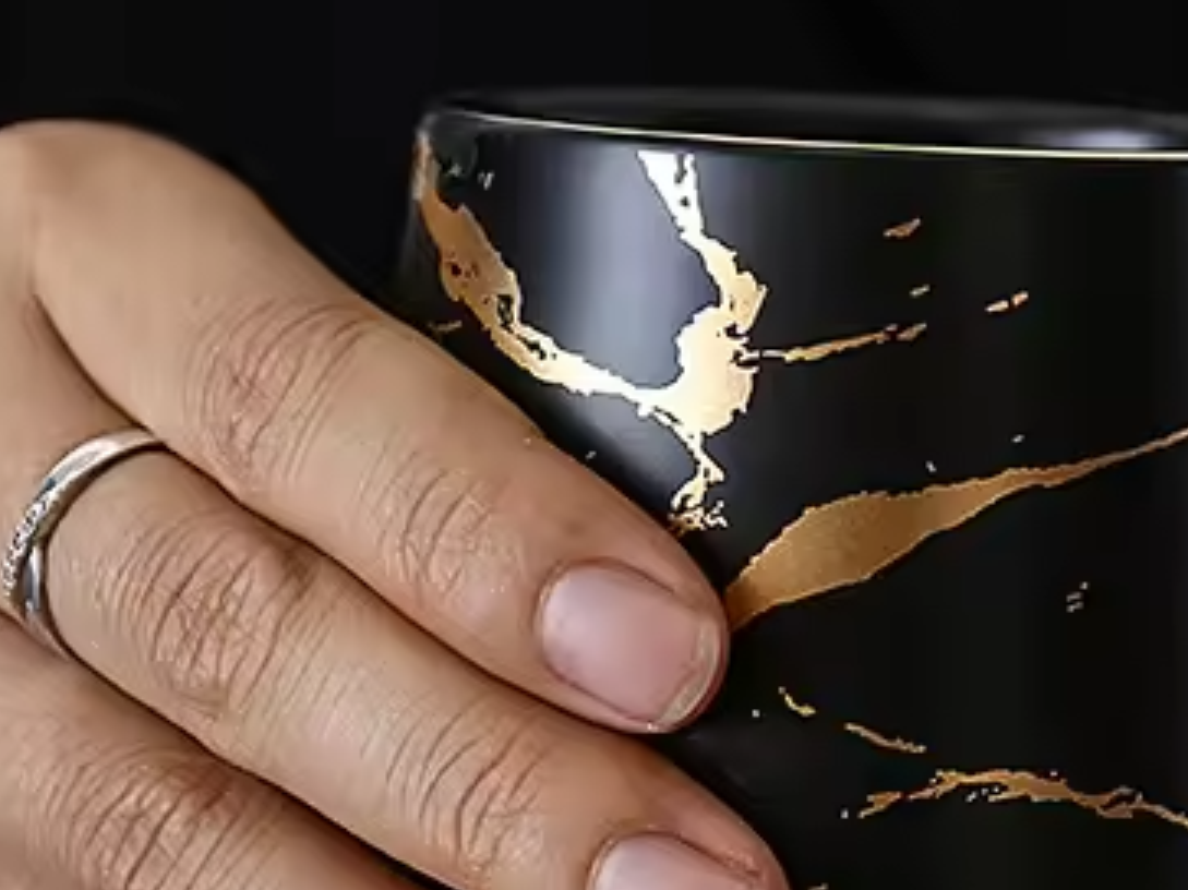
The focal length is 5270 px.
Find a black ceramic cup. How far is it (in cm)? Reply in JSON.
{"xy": [980, 574], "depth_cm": 38.1}
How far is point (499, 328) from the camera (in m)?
0.390
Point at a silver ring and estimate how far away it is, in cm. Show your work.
Position in the image: (47, 521)
Endpoints: (14, 613), (109, 430)
Size in the image = sqrt((109 - 14)**2 + (613 - 430)**2) = 206 px
True size ~ 1.6 cm
Depth = focal length * true size / size in the image = 5270 * 1.6 / 206 = 40.9 cm
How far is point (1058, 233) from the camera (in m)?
0.378
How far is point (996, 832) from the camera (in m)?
0.385
